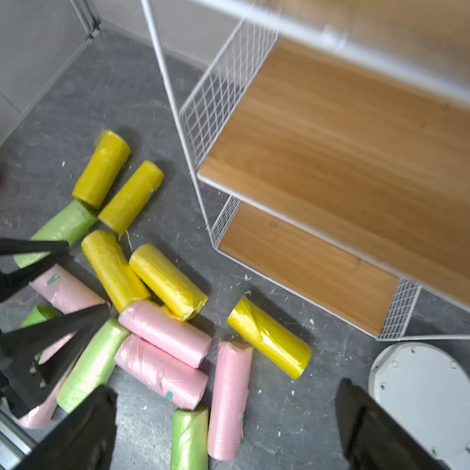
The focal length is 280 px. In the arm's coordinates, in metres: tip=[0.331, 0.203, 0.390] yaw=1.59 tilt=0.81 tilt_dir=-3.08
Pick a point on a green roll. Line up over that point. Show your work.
Green roll: pixel (189, 432)
Spot straight below the gripper: (242, 357)
Offset right in the picture ≈ -0.072 m
Offset up in the picture ≈ -0.091 m
Picture right, in the arm's axes = (cos(yaw), sin(yaw)) = (cos(1.59), sin(1.59)) = (-0.019, 1.000)
Picture up, in the arm's axes = (-sin(yaw), cos(yaw)) = (-1.000, -0.019)
Move = offset right * picture right + offset up * picture up = -0.072 * (-0.019, 1.000) + (-0.091) * (-1.000, -0.019) = (0.092, -0.070) m
Target = tip + move = (0.331, 0.203) + (0.092, -0.070) = (0.423, 0.133) m
Length of the move = sqrt(0.092^2 + (-0.070)^2) = 0.116 m
Lined up already (within 0.02 m)? 0.116 >= 0.02, so no
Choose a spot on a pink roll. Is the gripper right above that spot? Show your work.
Pink roll: pixel (181, 339)
Spot straight below the gripper: (242, 357)
Offset right in the picture ≈ -0.091 m
Offset up in the picture ≈ 0.023 m
Picture right, in the arm's axes = (cos(yaw), sin(yaw)) = (cos(1.59), sin(1.59)) = (-0.019, 1.000)
Picture up, in the arm's axes = (-sin(yaw), cos(yaw)) = (-1.000, -0.019)
Move = offset right * picture right + offset up * picture up = -0.091 * (-0.019, 1.000) + 0.023 * (-1.000, -0.019) = (-0.021, -0.091) m
Target = tip + move = (0.331, 0.203) + (-0.021, -0.091) = (0.310, 0.112) m
Length of the move = sqrt((-0.021)^2 + (-0.091)^2) = 0.093 m
Lined up (within 0.02 m)? 0.093 >= 0.02, so no
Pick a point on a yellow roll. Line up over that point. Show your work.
Yellow roll: pixel (257, 327)
Spot straight below the gripper: (242, 357)
Offset right in the picture ≈ 0.022 m
Offset up in the picture ≈ 0.040 m
Picture right, in the arm's axes = (cos(yaw), sin(yaw)) = (cos(1.59), sin(1.59)) = (-0.019, 1.000)
Picture up, in the arm's axes = (-sin(yaw), cos(yaw)) = (-1.000, -0.019)
Move = offset right * picture right + offset up * picture up = 0.022 * (-0.019, 1.000) + 0.040 * (-1.000, -0.019) = (-0.040, 0.021) m
Target = tip + move = (0.331, 0.203) + (-0.040, 0.021) = (0.291, 0.224) m
Length of the move = sqrt((-0.040)^2 + 0.021^2) = 0.045 m
Lined up already (within 0.02 m)? 0.045 >= 0.02, so no
